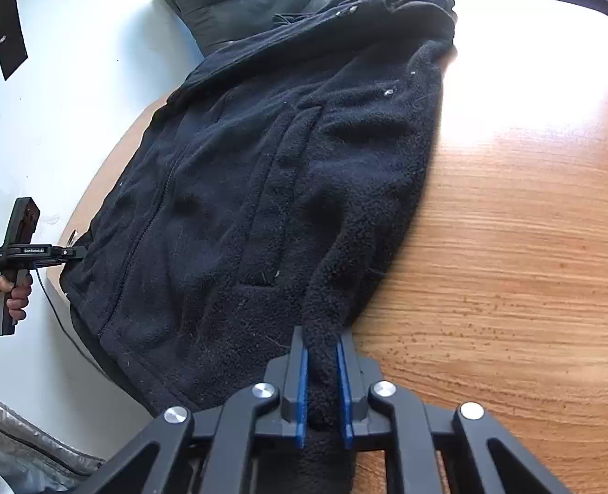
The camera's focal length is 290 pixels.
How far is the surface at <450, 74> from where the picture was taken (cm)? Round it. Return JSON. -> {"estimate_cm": 18}
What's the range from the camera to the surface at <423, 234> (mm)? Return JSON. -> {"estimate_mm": 132}
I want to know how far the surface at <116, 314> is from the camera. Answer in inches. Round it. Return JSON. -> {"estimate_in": 9}
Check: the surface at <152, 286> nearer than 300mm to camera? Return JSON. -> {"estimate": true}
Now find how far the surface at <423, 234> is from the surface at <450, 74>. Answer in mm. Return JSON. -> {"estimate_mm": 161}
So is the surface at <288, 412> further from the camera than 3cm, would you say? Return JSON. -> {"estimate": true}
